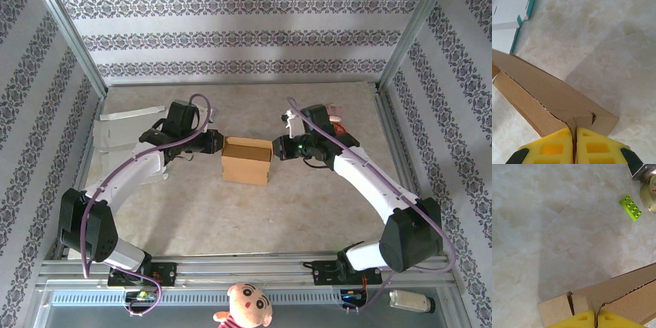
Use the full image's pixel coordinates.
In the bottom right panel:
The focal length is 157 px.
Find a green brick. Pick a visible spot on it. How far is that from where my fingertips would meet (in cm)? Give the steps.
Where the fingertips would meet: at (596, 317), depth ≈ 9.4 cm
Green brick: at (630, 208), depth ≈ 39.0 cm
Ahead = object depth - fingertip depth = 39.0 - 9.4 = 29.6 cm
Right of the fingertips ≈ 8.9 cm
Down from the fingertips ≈ -16.6 cm
Straight-line distance = √(ahead² + right² + down²) = √(29.6² + 8.9² + (-16.6)²) = 35.1 cm
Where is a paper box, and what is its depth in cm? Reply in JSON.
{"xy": [651, 297], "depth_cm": 15.8}
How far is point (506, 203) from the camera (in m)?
0.264
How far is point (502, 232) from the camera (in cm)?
25.2
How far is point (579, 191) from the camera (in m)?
0.342
